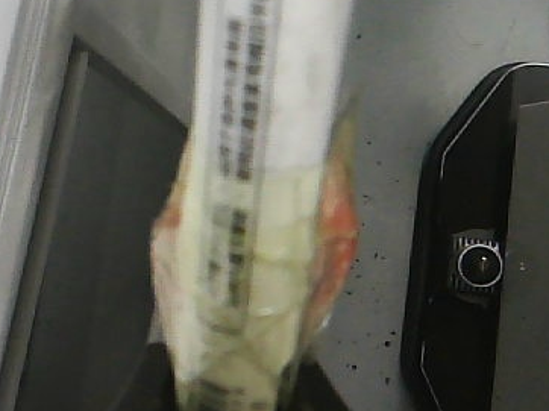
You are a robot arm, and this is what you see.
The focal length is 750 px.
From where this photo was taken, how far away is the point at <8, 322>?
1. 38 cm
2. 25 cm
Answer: 2.
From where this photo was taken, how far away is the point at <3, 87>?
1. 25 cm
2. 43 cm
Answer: 1.
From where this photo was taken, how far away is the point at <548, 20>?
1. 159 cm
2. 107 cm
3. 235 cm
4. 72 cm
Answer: 2.
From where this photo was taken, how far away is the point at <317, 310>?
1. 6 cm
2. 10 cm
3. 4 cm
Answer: 2.
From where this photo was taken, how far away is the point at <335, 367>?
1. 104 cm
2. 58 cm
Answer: 1.
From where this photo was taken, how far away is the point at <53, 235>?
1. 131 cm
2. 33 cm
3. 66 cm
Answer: 2.
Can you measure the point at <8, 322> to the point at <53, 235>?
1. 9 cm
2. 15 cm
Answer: 1.
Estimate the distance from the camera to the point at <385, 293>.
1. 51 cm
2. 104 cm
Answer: 2.
